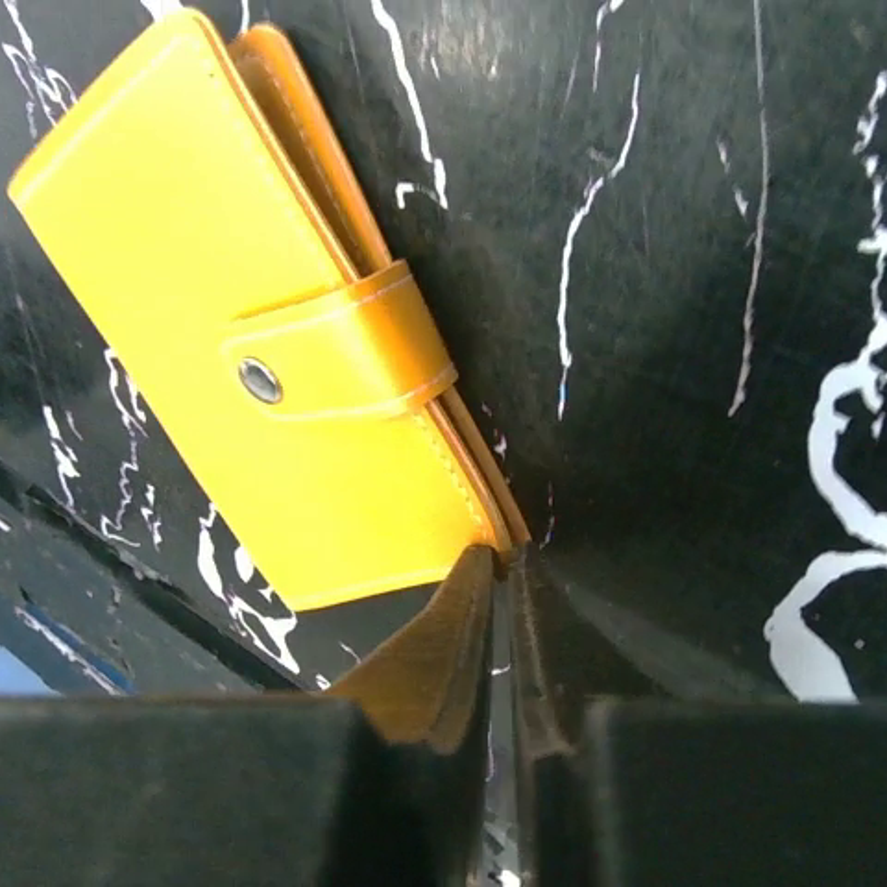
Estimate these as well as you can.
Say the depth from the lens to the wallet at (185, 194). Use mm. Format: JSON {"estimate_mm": 129}
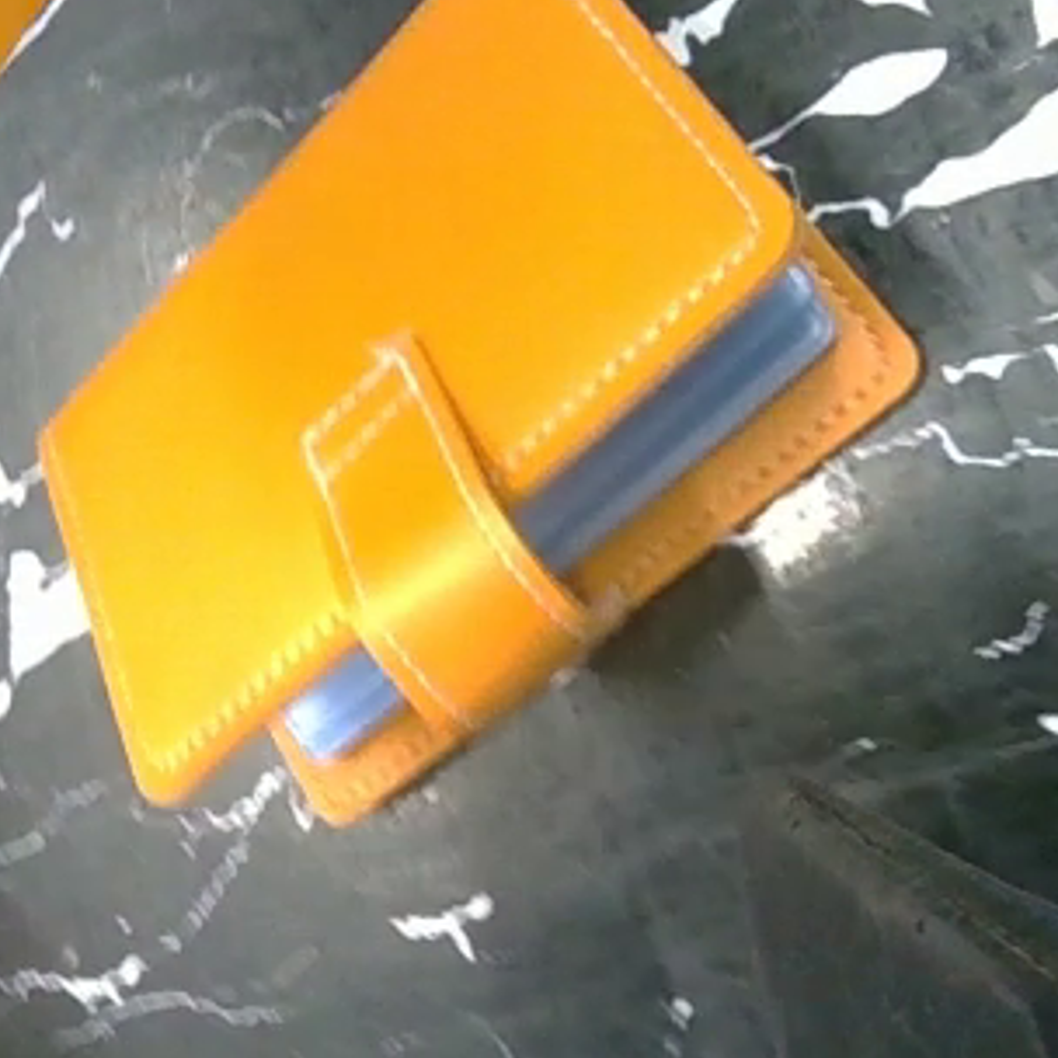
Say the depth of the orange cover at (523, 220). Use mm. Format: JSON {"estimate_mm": 172}
